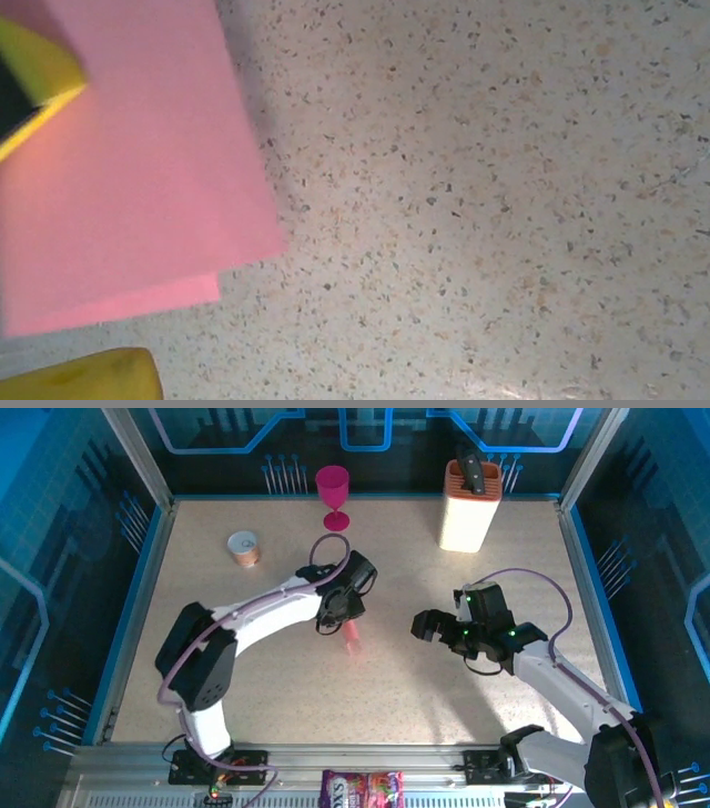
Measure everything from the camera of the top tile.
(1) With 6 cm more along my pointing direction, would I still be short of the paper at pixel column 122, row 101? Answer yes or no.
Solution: Yes
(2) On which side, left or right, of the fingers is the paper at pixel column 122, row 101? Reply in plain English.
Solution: In this image, the paper at pixel column 122, row 101 sits on the gripper's left.
